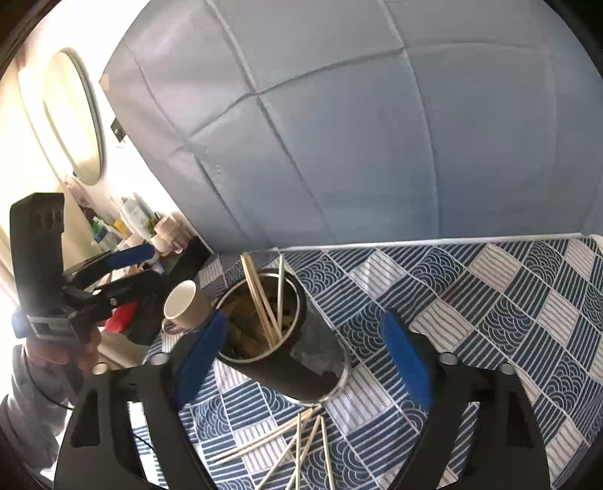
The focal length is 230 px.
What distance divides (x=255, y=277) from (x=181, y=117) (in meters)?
0.34

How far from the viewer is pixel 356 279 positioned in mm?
394

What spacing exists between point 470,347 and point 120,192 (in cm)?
99.1

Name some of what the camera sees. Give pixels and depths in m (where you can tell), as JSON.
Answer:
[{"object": "dark metal utensil holder", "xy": [286, 339], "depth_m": 0.174}, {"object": "cream mug", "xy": [185, 307]}]

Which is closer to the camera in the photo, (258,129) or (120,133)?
(258,129)

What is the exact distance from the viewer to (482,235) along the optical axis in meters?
0.31

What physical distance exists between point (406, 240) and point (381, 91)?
10.27 inches

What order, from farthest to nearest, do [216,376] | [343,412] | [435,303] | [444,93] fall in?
[216,376] > [435,303] > [343,412] > [444,93]

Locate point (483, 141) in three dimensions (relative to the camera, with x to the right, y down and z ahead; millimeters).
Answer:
(239, -142, 206)

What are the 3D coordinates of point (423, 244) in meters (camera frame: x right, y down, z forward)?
(0.221, -0.011, 0.379)

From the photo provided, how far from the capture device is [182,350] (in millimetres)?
78

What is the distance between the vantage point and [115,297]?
4.59 inches

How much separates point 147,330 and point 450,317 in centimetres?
64.6

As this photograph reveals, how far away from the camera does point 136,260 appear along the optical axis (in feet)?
0.68

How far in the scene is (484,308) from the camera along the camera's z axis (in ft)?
0.82

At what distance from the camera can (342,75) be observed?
8.71 inches

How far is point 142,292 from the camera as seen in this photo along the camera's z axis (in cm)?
13.4

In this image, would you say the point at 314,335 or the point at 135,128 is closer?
the point at 314,335
